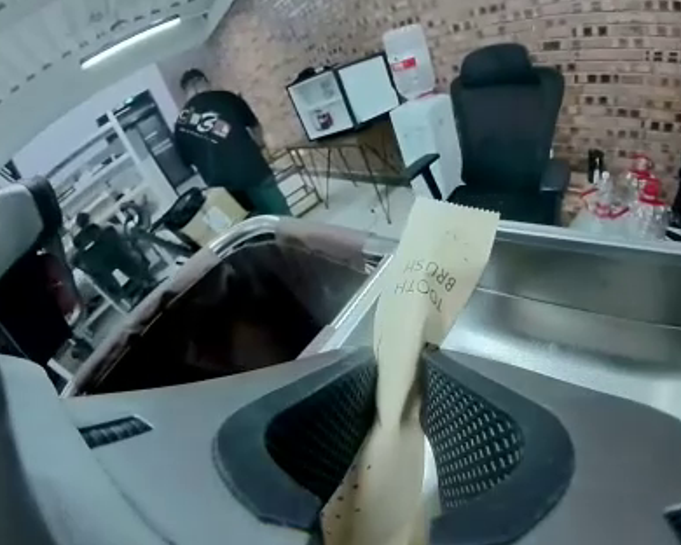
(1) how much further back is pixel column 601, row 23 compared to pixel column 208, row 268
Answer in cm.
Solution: 23.3 cm
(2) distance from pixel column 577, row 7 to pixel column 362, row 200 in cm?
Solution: 301.7 cm
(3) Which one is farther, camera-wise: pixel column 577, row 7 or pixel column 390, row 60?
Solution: pixel column 390, row 60
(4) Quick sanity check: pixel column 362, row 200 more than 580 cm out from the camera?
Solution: no
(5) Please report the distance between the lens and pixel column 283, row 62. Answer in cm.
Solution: 307.0 cm
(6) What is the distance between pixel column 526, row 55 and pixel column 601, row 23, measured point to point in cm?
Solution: 83.9 cm
